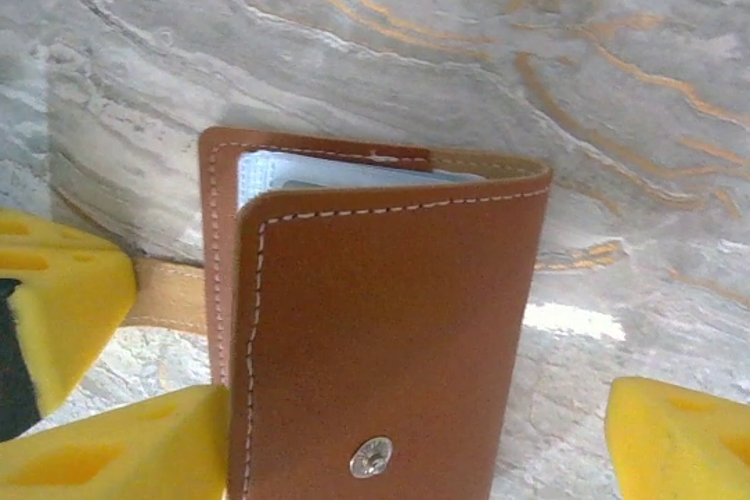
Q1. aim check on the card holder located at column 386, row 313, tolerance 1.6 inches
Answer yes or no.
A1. Yes.

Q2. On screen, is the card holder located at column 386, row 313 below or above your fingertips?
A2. Above.

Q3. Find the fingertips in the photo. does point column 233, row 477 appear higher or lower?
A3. Lower.

